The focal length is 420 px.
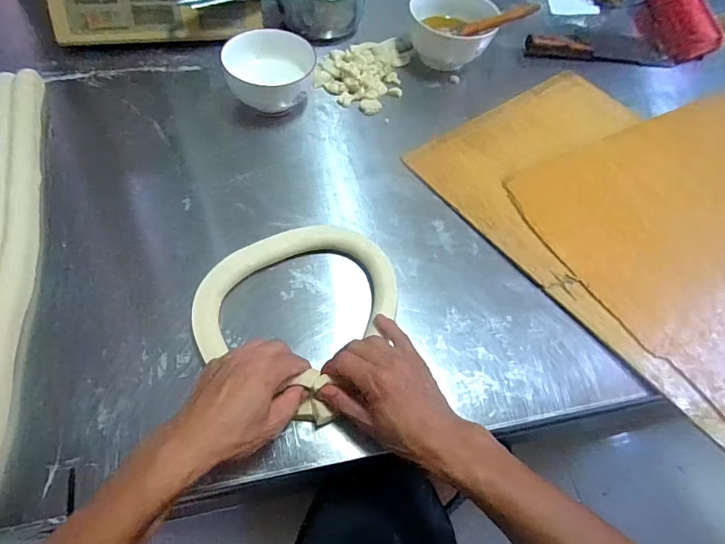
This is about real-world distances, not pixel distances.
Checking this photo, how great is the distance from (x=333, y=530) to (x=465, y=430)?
244mm

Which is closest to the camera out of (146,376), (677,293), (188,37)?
(146,376)

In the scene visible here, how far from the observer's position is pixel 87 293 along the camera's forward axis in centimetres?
47.4

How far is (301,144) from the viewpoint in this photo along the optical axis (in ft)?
2.169

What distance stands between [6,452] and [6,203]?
0.309m

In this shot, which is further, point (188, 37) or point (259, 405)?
point (188, 37)

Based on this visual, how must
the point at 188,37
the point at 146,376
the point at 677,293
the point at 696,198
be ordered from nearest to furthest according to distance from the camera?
the point at 146,376, the point at 677,293, the point at 696,198, the point at 188,37

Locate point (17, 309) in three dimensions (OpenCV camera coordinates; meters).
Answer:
(-0.386, 0.042, 0.437)

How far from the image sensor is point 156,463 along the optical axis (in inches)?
11.39

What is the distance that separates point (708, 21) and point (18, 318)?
1262mm

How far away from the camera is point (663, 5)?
37.44 inches

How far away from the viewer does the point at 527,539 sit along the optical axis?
34.9cm

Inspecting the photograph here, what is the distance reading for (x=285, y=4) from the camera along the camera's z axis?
0.755 m

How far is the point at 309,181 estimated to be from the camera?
615 millimetres

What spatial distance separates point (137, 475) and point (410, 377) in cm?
23.3

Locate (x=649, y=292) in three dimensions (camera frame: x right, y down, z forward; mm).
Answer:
(354, 28, 558)

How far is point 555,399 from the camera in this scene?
47.9cm

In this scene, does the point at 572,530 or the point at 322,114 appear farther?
the point at 322,114

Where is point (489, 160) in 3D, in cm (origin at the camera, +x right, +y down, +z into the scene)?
(18.9, -16.7, 66.8)

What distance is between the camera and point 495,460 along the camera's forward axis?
1.187 feet

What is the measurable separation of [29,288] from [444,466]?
493 mm

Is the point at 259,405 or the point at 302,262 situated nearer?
the point at 259,405

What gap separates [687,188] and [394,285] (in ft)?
1.599
